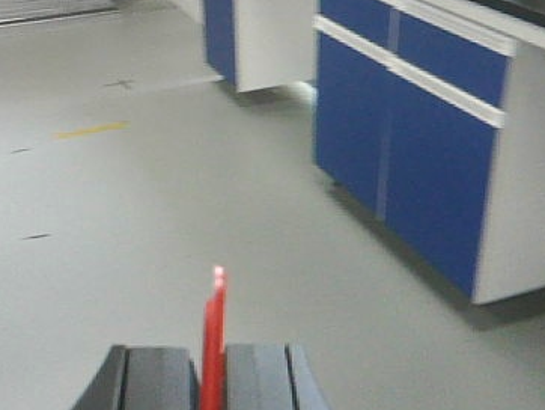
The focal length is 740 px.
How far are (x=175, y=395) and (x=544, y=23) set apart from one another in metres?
1.31

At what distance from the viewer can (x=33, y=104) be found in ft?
9.50

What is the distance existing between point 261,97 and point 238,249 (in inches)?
43.46

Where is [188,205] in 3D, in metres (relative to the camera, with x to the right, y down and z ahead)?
(-0.249, 0.002, 2.199)

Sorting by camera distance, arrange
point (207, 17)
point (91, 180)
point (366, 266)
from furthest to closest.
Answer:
point (207, 17) > point (91, 180) > point (366, 266)

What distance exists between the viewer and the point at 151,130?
2685 millimetres

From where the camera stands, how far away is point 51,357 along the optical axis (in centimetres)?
160.3

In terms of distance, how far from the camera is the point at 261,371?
0.11 meters

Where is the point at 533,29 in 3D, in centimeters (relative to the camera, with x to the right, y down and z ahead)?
(43.9, -29.7, 130.9)

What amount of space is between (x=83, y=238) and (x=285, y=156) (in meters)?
0.78

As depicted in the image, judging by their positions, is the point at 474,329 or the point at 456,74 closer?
the point at 456,74

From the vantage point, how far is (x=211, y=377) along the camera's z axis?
0.326 ft

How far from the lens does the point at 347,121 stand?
6.666 ft

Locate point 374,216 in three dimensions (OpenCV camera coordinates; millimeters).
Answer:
(289, 32, 2161)

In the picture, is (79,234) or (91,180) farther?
(91,180)

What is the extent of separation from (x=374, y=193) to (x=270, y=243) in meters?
0.30

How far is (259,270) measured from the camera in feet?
6.25

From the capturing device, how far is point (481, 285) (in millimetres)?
1646

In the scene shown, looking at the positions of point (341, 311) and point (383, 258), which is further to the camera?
point (383, 258)

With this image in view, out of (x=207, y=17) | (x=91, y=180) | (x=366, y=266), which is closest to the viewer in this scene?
(x=366, y=266)

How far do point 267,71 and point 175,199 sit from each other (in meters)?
0.79

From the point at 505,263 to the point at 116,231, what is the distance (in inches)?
40.37

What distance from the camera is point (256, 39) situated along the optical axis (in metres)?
2.71
